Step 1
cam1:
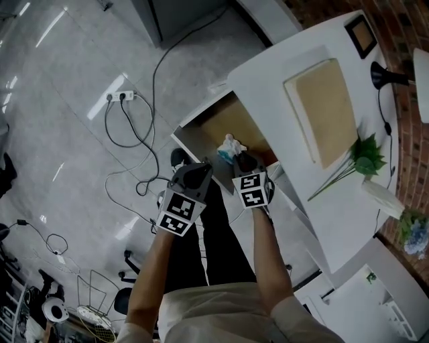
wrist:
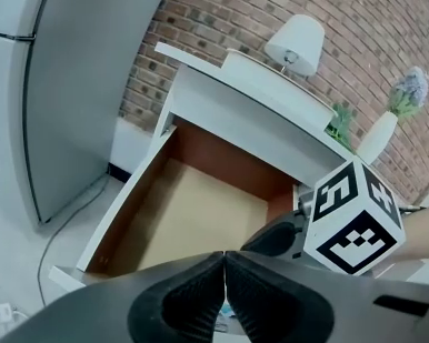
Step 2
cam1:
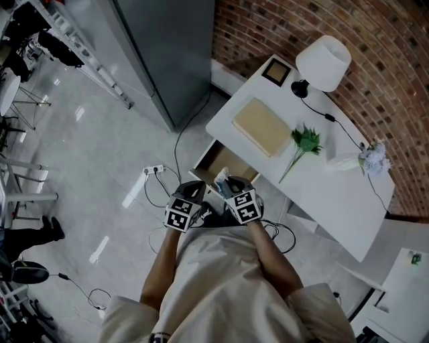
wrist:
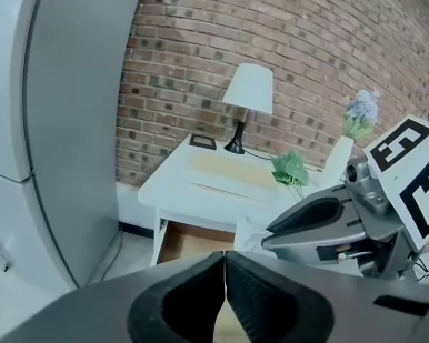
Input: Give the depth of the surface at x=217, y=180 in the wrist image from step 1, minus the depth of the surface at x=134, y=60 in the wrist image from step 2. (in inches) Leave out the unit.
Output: -11.6
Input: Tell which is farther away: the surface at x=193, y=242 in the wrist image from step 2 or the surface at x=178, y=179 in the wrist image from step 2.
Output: surface at x=193, y=242 in the wrist image from step 2
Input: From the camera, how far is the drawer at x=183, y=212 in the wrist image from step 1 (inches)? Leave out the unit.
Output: 13.0
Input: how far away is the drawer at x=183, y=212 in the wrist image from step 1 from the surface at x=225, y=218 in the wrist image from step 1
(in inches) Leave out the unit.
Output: 3.6
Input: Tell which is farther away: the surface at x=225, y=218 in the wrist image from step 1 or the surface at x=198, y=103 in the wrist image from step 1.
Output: surface at x=225, y=218 in the wrist image from step 1
